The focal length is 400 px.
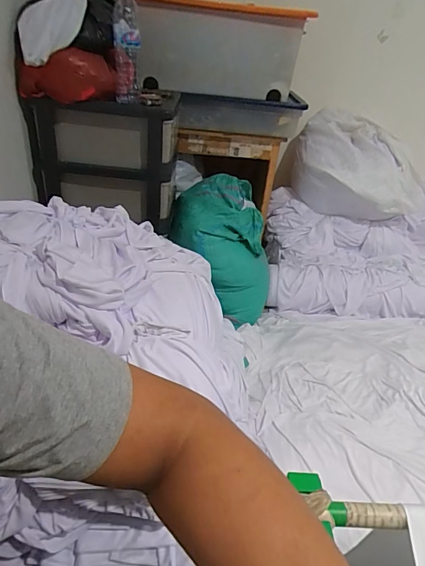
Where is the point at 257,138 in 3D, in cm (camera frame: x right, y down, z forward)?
(19.8, -63.9, 174.1)

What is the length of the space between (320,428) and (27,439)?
1.20m

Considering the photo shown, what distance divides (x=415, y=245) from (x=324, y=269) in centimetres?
62.8

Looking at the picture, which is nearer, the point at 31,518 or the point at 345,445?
the point at 31,518

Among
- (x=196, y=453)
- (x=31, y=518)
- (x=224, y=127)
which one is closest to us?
(x=196, y=453)

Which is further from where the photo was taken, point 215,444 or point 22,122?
point 22,122

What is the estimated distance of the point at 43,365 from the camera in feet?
0.89

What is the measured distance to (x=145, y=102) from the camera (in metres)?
1.34

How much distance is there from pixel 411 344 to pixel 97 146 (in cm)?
146.9

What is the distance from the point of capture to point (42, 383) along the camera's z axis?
0.874 ft

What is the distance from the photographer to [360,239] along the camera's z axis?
6.566ft

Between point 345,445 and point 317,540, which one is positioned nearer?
point 317,540

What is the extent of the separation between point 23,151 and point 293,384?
1.28m

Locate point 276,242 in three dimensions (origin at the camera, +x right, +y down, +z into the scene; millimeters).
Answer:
(331, -212, 2054)

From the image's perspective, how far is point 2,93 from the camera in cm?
130.5

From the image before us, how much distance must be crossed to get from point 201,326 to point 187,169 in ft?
3.83

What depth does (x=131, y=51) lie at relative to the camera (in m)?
1.31

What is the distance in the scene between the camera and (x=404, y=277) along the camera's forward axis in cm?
185.2

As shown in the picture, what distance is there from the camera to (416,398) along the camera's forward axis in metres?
1.42

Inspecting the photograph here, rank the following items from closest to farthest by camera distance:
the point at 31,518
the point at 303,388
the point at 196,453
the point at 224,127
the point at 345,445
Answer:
1. the point at 196,453
2. the point at 31,518
3. the point at 345,445
4. the point at 303,388
5. the point at 224,127

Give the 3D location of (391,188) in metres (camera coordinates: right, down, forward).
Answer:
(0.770, -0.404, 1.697)

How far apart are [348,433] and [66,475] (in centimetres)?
118.0

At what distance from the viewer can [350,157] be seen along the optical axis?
1.75 metres
